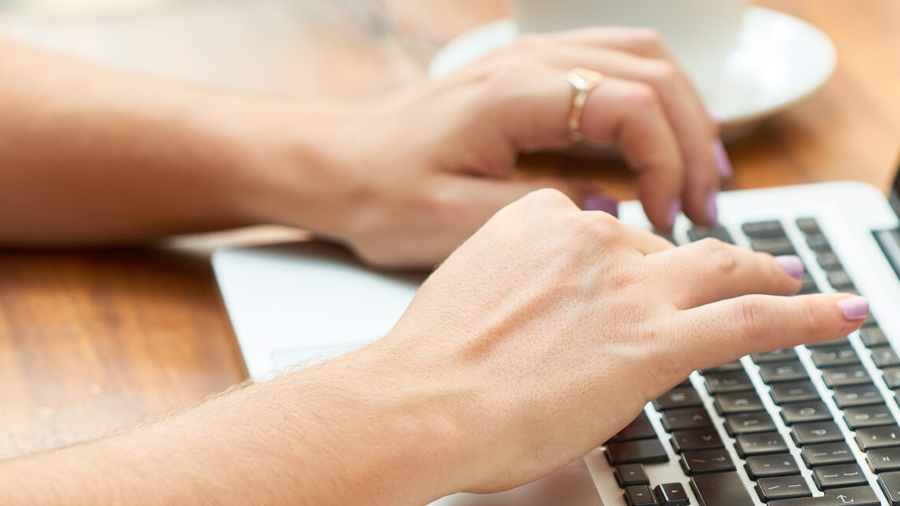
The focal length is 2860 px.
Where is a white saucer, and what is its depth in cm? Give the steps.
Location: (742, 81)
Edge pixels: (438, 53), (830, 73)
Apparent size = sqrt((830 - 438)^2 + (73 - 53)^2) = 393 px
Physical size: about 16.4 cm
Distance from the camera = focal length * physical size / apparent size = 2860 * 16.4 / 393 = 119.3 cm
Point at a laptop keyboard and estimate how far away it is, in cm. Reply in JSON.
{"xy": [788, 421], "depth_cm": 92.6}
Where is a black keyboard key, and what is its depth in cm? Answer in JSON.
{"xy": [826, 504], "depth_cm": 88.1}
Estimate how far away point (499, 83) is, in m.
1.05
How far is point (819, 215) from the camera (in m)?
1.08
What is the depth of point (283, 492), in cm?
83.9
